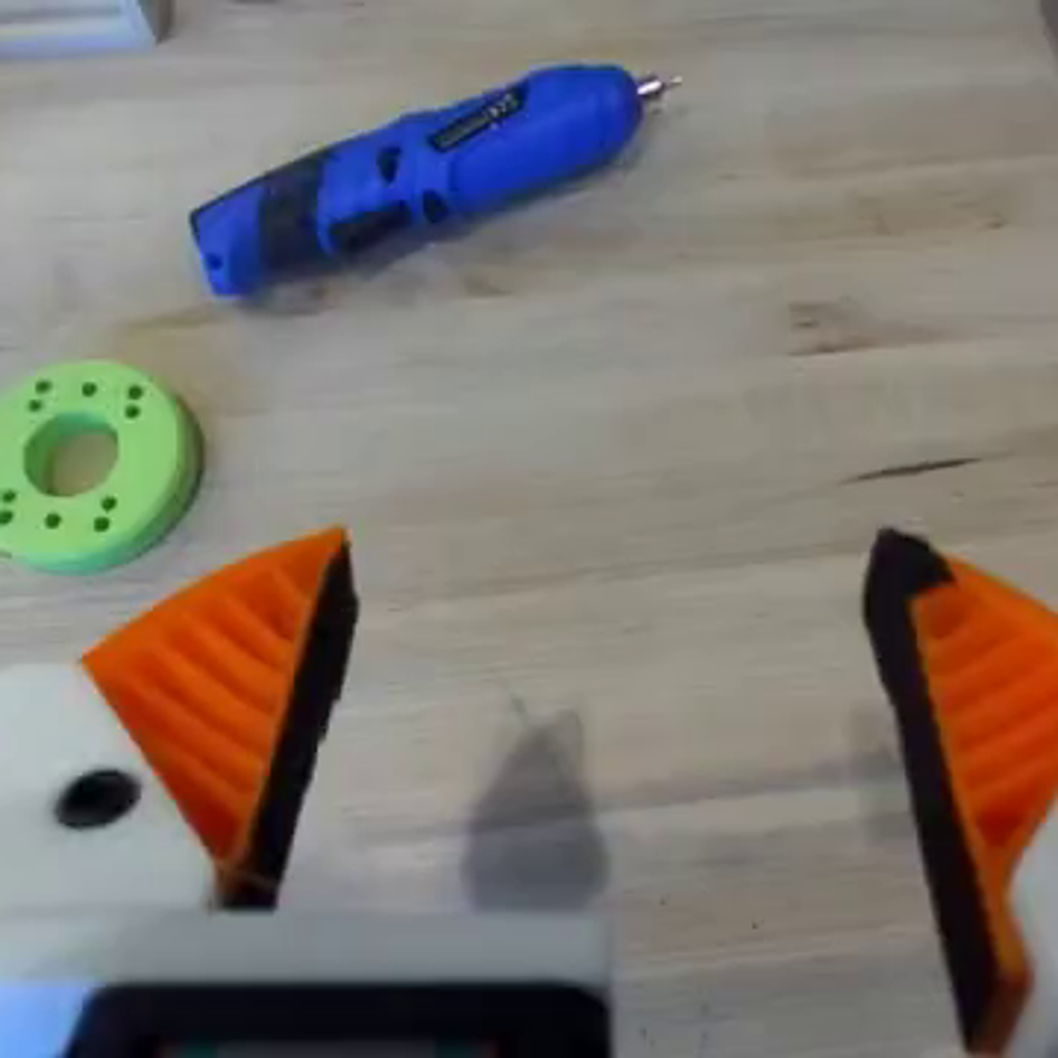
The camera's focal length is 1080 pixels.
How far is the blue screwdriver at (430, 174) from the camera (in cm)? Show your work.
Actual span ≈ 22.7 cm
Opposite edges: (200, 260), (674, 84)
Span in pixels = √((674 - 200)² + (260 - 84)²) = 506 px
Distance = focal length × actual span / span in pixels = 1080 × 22.7 / 506 = 48.5 cm
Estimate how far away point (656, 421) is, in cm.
45.4
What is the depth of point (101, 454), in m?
0.44
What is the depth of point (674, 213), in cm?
49.3
